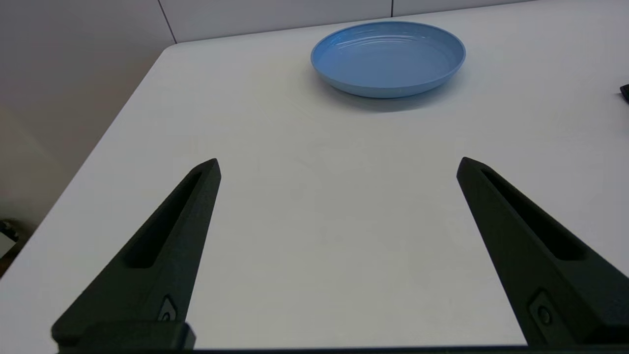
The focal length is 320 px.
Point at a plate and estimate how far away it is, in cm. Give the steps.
Location: (388, 57)
Opposite edges: (311, 59), (464, 59)
Apparent size = 464 - 311 = 153 px
Physical size: about 19.7 cm
Distance = focal length * physical size / apparent size = 320 * 19.7 / 153 = 41.2 cm
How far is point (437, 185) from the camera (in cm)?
28.4
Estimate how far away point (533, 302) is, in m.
0.079
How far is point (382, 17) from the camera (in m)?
0.574
